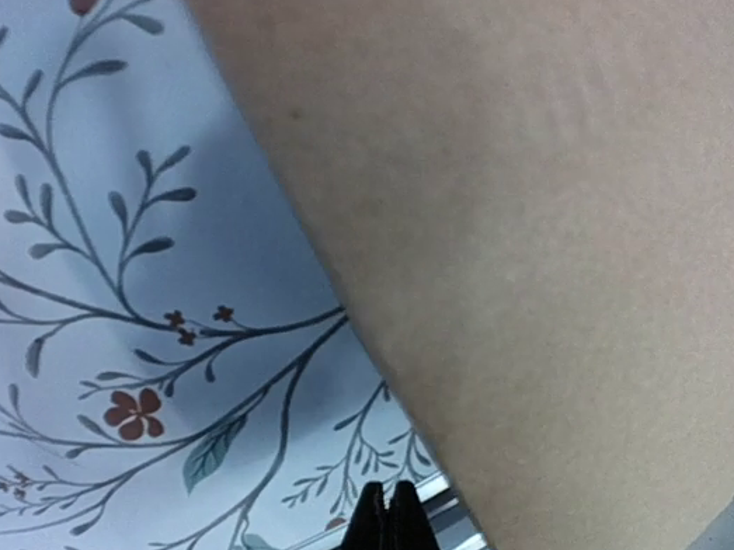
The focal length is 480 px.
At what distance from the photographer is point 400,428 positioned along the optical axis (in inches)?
4.96

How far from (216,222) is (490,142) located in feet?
0.19

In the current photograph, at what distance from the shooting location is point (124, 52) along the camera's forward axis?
80mm

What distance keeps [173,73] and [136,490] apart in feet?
0.34

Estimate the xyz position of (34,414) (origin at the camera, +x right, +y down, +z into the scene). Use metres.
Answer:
(-0.083, 0.036, 0.097)

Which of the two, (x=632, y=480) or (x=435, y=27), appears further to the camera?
(x=632, y=480)

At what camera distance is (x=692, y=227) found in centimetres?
10.8

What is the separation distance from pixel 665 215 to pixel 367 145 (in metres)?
0.08

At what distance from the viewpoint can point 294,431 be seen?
117mm

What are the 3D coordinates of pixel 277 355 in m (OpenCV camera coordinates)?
(-0.021, 0.019, 0.109)

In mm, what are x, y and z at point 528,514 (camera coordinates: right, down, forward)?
(42, 64, 112)

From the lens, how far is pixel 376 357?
103 mm

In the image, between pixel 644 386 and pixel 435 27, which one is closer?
pixel 435 27

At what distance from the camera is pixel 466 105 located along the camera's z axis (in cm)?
9.2

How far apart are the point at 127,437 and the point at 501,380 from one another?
0.302 feet

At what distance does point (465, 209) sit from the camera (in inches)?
3.75

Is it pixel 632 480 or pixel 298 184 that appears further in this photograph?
pixel 632 480

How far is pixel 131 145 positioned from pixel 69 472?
87 millimetres

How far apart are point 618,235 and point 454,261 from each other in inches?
1.69

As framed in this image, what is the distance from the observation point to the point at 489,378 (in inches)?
4.04

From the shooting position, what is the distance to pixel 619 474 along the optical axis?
0.12 metres
